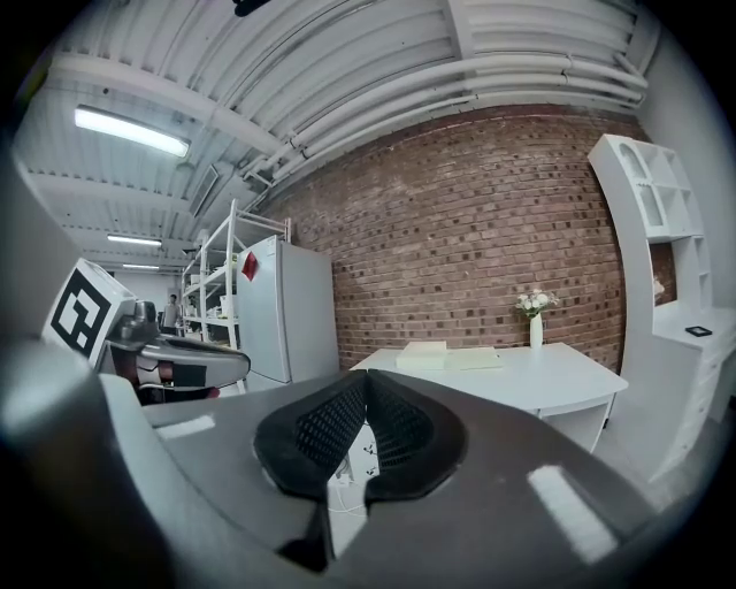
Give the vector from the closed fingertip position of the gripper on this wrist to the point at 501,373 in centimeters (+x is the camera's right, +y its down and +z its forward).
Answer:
(60.2, 32.1, 50.5)

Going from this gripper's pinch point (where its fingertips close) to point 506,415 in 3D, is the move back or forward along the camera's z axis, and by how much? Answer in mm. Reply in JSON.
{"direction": "back", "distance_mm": 54}

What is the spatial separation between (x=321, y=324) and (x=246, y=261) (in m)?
0.667

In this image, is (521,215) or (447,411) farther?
(521,215)

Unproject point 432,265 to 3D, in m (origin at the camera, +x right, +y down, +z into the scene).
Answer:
(0.430, -0.157, 1.096)

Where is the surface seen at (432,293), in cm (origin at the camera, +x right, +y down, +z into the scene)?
(42.8, 3.2, 109.5)

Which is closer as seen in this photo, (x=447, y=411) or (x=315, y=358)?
(x=447, y=411)

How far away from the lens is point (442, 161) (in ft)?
3.450

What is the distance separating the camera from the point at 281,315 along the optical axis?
0.903 metres

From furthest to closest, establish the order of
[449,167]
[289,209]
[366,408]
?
[289,209] → [449,167] → [366,408]

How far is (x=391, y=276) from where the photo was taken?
122.8 centimetres

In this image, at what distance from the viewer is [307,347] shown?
1.063 meters

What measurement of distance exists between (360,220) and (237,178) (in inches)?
64.29

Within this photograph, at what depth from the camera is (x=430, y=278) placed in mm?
1102

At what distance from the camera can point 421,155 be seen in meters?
1.121

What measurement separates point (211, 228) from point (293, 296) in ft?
9.533

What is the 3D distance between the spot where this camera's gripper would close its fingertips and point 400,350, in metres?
1.151

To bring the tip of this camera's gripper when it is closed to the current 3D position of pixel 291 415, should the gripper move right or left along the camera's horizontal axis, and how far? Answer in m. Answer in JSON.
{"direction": "left", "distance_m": 0.021}

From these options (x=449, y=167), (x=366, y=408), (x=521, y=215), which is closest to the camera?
(x=366, y=408)

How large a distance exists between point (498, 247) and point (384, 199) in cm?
87.8

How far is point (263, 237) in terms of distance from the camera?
5.642ft

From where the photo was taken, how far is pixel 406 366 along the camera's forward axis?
847mm

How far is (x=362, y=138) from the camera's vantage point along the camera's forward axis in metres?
1.301

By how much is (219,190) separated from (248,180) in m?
0.513

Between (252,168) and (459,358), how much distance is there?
256.1 centimetres

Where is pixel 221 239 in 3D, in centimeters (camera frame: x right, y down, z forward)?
(-153.3, -51.6, 147.1)

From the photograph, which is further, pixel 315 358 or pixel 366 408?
pixel 315 358
